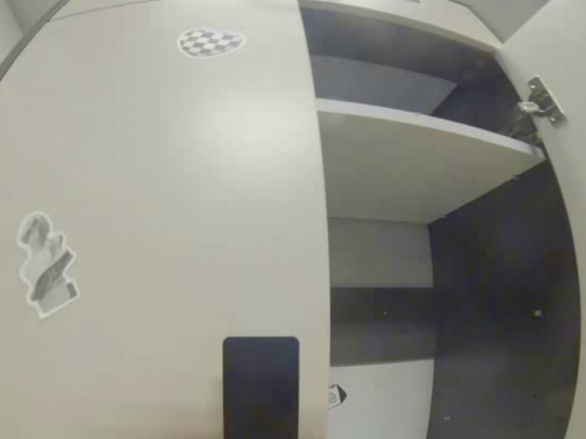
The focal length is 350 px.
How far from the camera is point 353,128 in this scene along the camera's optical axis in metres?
0.28

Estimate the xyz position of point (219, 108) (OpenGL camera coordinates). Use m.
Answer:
(-0.048, 0.090, -0.228)

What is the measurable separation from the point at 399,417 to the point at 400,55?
1.923ft

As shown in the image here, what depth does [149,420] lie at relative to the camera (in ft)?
0.46

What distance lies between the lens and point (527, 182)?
312 mm

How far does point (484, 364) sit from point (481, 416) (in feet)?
0.25

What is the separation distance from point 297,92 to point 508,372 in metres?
0.38

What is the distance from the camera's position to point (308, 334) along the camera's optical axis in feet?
0.57

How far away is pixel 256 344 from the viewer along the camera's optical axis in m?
0.12

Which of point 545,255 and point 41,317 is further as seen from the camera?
point 545,255

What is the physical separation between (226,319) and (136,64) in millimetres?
238

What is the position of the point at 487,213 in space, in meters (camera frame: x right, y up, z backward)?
(0.240, 0.020, -0.381)

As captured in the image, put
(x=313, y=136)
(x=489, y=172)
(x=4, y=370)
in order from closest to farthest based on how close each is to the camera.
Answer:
(x=4, y=370), (x=313, y=136), (x=489, y=172)

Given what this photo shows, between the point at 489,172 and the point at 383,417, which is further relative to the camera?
the point at 383,417

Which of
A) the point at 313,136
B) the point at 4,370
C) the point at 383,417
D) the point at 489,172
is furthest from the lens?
the point at 383,417

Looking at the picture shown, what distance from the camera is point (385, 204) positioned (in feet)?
1.45

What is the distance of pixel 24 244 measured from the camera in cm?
16.7

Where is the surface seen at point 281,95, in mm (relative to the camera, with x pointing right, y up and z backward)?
(-6, 105, -241)

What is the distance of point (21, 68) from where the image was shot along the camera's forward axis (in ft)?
0.74

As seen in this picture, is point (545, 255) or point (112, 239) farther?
point (545, 255)

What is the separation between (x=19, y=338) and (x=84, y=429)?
74 mm

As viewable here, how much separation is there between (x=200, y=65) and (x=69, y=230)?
173mm

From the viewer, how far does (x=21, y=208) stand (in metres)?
0.18
